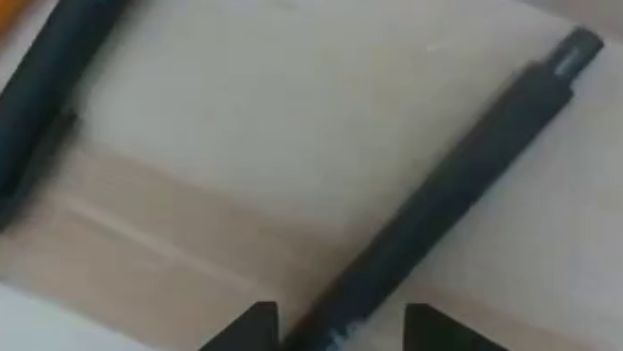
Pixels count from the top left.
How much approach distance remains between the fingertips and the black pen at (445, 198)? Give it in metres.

0.008 metres

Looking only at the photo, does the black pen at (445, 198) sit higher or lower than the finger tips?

higher

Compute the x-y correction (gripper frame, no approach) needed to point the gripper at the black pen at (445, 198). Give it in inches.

right: 0.7 inches, up: 0.9 inches

